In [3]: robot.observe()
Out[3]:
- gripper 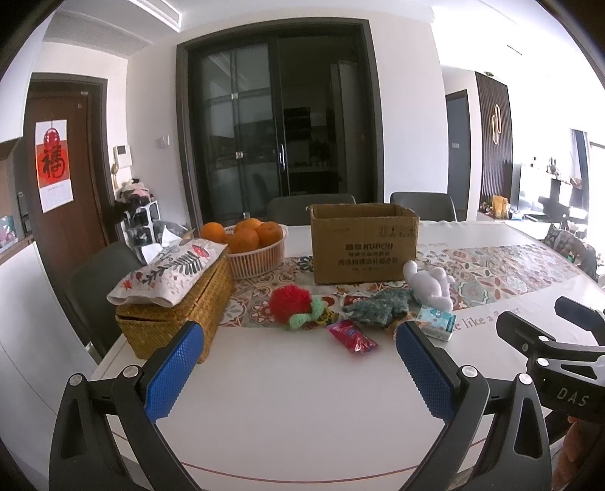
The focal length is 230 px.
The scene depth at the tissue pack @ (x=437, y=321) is 330 millimeters.
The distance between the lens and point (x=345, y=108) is 1588 millimeters.
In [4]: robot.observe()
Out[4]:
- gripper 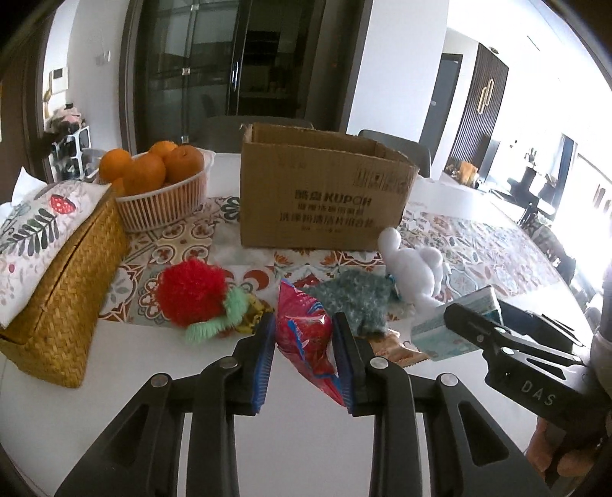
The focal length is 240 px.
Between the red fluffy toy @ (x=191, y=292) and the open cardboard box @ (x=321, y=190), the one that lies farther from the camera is the open cardboard box.
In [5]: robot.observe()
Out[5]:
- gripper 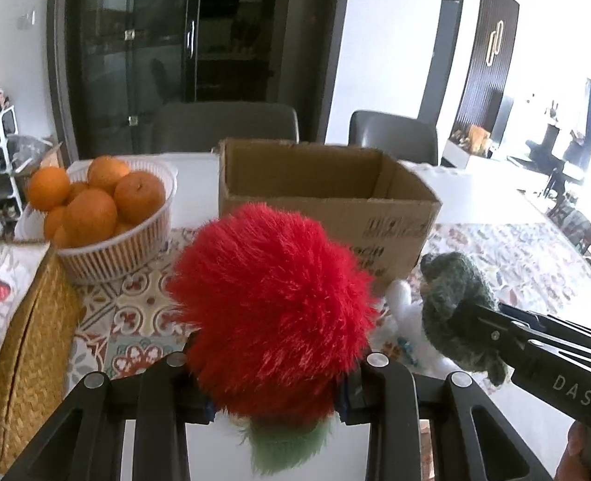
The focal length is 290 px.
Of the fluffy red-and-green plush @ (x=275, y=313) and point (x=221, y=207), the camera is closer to the fluffy red-and-green plush @ (x=275, y=313).
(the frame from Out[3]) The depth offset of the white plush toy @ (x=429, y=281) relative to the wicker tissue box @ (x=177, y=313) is 94 millimeters.
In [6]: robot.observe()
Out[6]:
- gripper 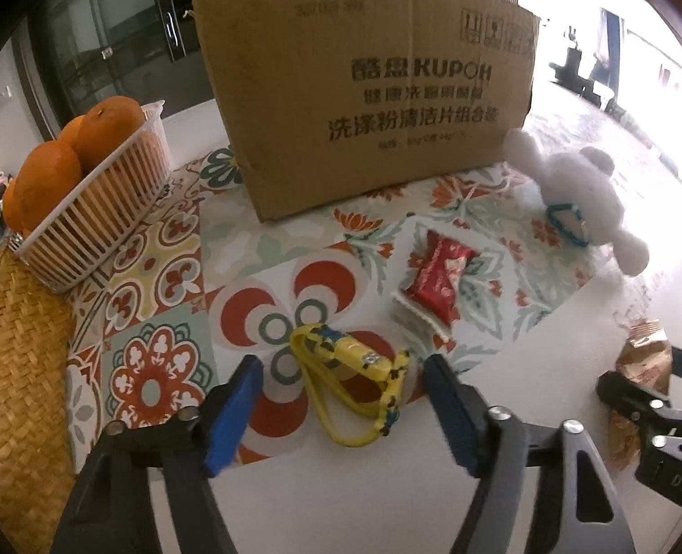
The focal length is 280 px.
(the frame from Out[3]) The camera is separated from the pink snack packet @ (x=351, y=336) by 334 millimeters.
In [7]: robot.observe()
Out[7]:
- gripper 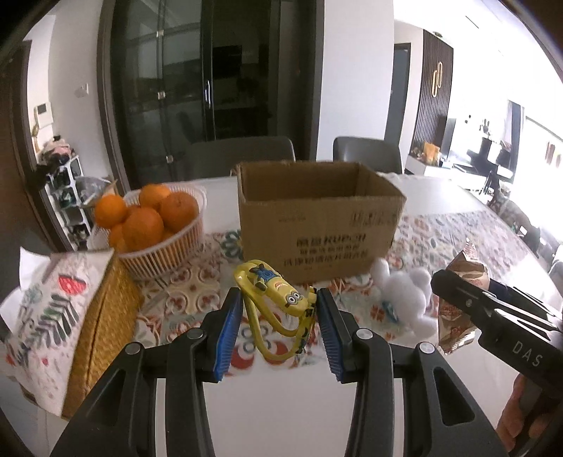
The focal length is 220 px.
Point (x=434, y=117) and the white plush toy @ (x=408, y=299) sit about 3225 millimeters from each other.
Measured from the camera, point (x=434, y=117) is 2066 millimeters away.
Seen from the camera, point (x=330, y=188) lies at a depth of 397 millimeters.
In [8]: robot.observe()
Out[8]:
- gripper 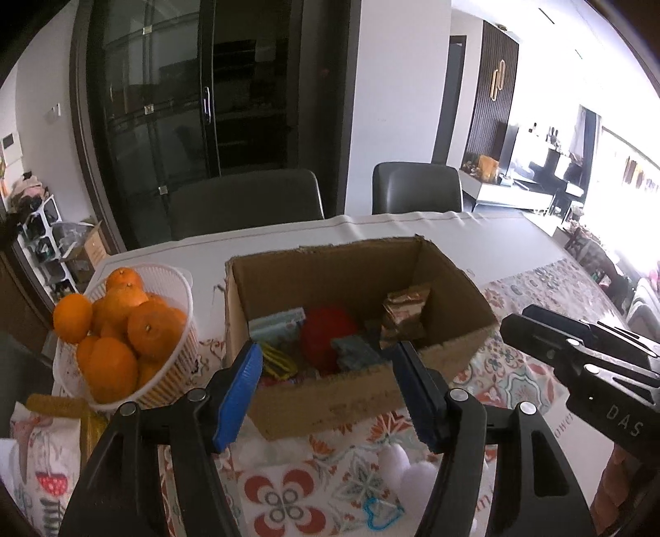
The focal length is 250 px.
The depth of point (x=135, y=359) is 212 millimeters.
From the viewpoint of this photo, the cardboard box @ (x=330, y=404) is 186 millimeters away.
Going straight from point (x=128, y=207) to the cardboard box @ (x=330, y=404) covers 1676 millimeters.
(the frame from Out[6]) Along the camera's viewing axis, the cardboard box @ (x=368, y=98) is 129 millimeters out.
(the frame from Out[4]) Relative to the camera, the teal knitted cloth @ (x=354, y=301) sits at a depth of 240 millimeters.
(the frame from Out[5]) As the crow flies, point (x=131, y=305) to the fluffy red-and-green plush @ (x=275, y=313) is 309 millimeters.
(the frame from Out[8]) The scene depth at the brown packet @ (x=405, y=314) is 285 millimeters.
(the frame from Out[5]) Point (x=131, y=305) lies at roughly 301 millimeters from the camera.
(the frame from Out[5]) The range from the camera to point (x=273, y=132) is 673 millimeters.
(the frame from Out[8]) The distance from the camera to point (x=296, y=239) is 537 millimeters.
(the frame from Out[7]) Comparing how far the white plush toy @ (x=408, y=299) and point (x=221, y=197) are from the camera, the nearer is the white plush toy @ (x=408, y=299).
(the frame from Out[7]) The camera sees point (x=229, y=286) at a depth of 336 millimeters.
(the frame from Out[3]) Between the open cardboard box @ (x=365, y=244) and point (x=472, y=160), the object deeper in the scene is point (x=472, y=160).
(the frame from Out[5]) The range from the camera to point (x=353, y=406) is 67 millimeters.
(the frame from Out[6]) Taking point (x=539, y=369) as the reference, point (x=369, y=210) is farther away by 71 millimeters.
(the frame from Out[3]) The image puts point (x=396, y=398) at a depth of 246 millimeters.
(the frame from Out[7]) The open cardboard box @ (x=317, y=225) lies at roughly 266 millimeters from the camera.
